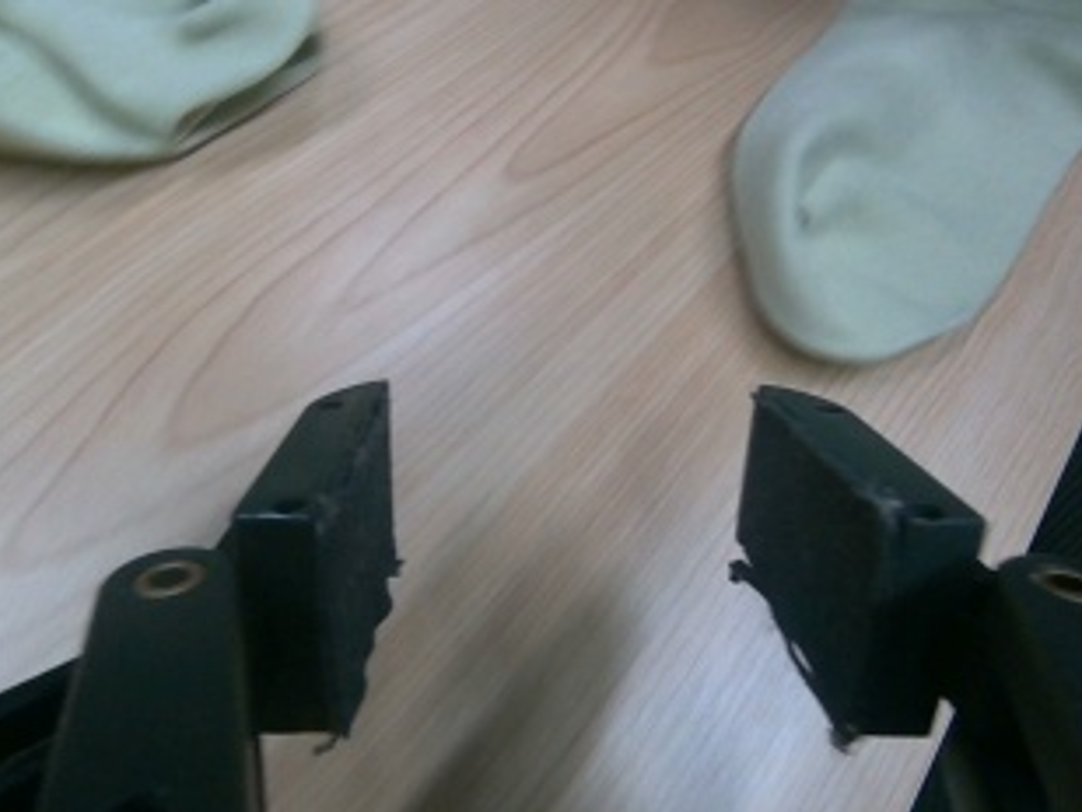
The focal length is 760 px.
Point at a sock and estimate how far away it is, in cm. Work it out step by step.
Location: (915, 134)
Opposite edges: (813, 50), (1020, 240)
Apparent span = √((1020 − 813)² + (240 − 50)²) = 281 px
Actual span ≈ 7.0 cm
Depth = focal length × actual span / apparent span = 760 × 7.0 / 281 = 18.9 cm
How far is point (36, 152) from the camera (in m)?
0.139
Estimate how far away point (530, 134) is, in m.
0.171
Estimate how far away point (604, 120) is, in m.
0.178
